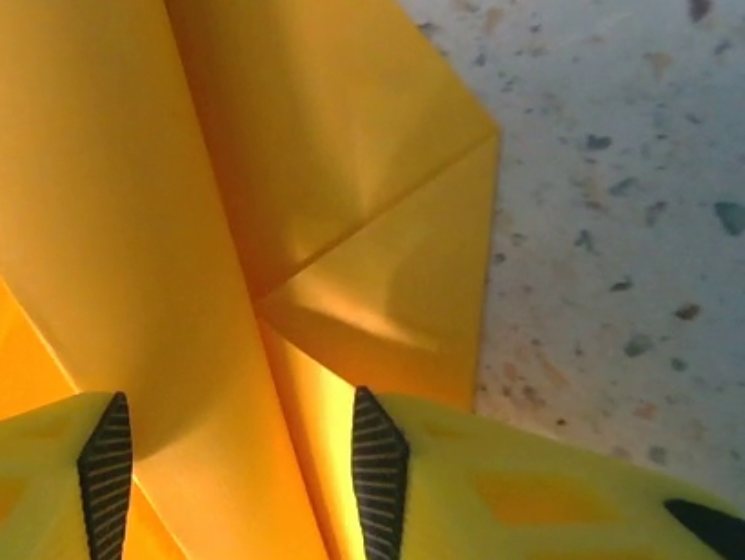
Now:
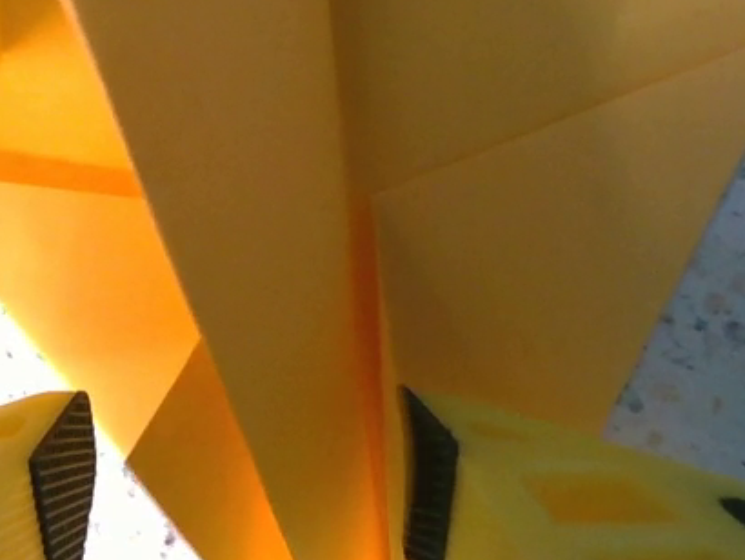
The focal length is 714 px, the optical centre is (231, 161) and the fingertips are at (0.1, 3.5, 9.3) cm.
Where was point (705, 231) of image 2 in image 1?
[485, 310]
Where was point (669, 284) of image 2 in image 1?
[474, 355]
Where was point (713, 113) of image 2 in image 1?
[457, 213]
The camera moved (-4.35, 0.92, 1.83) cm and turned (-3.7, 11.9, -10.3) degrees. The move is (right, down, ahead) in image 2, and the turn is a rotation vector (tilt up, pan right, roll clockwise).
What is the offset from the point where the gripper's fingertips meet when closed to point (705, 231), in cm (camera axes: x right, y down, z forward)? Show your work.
In image 1: (485, 310)
Lens distortion: small
Corrected for the turn = (485, 310) rotated by (3.7, -11.9, 10.3) degrees = (302, 284)
Disparity in x = 302 - 705 = -403 px
Pixels from centre = 302 - 231 = 71 px
Depth = (focal length * move right - pixels from centre * move ahead) / disparity = (714 * (-4.35) - 71 * 1.83) / (-403) = (-3105.9 - 129.93) / (-403) = -3235.83 / (-403) = 8.0 cm
Right of the camera = (x - centre x) * depth / focal length = (705 - 231) * 8.0 / 714 = 5.3 cm
Down from the camera = (y - centre y) * depth / focal length = (231 - 161) * 8.0 / 714 = 0.8 cm
Offset = (right, down, depth) - fingertips = (5.3, 0.8, 8.0) - (0.1, 3.5, 9.3) = (5.2, -2.7, -1.3) cm
Would closing now pinch that exact spot? no
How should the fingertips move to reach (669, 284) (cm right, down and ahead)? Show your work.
In image 1: (474, 355)
Lens distortion: small
Corrected for the turn = (474, 355) rotated by (3.7, -11.9, 10.3) degrees = (284, 324)
Disparity in x = 284 - 669 = -385 px
Pixels from centre = 284 - 231 = 53 px
Depth = (focal length * move right - pixels from centre * move ahead) / disparity = (714 * (-4.35) - 53 * 1.83) / (-385) = (-3105.9 - 96.99) / (-385) = -3202.89 / (-385) = 8.3 cm
Right of the camera = (x - centre x) * depth / focal length = (669 - 231) * 8.3 / 714 = 5.1 cm
Down from the camera = (y - centre y) * depth / focal length = (284 - 161) * 8.3 / 714 = 1.4 cm
Offset = (right, down, depth) - fingertips = (5.1, 1.4, 8.3) - (0.1, 3.5, 9.3) = (5.0, -2.1, -1.0) cm
Would closing now pinch that exact spot? no
